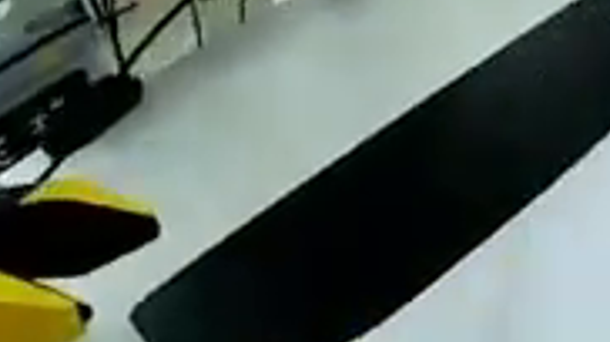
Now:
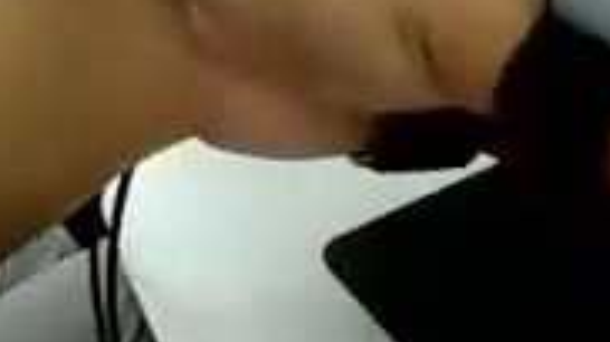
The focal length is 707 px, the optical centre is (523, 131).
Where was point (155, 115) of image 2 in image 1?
moved
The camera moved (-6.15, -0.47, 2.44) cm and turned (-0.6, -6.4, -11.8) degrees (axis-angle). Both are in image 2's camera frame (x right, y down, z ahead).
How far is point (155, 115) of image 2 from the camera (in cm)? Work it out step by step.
In image 1: it moved, so can't triangulate
Depth by eye ~ 12.1 cm
